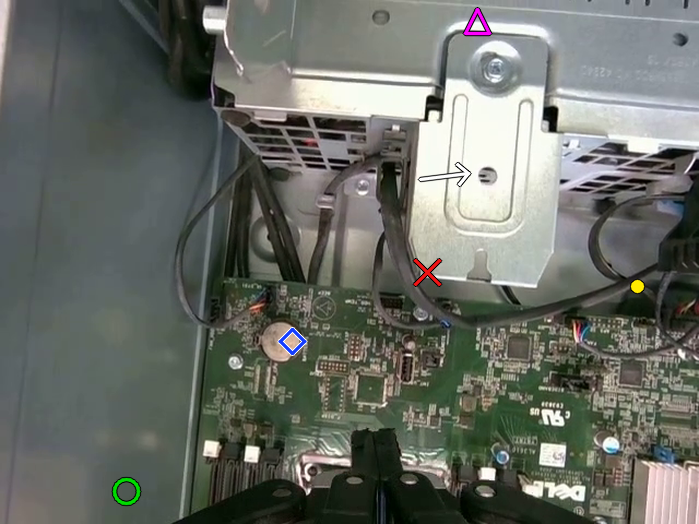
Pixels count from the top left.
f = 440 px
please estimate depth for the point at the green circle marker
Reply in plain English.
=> 16.5 cm from the camera.
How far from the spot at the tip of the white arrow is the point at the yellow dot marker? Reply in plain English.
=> roughly 13.6 cm
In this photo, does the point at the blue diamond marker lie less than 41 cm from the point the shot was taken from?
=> yes
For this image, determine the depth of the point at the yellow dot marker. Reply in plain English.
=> Estimated at 21.8 cm.
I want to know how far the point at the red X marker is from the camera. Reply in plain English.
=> Somewhere near 14.5 cm.
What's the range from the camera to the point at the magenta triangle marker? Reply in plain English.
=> It's about 14.5 cm away.
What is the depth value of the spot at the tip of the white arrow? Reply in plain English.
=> I'd estimate 14.5 cm.
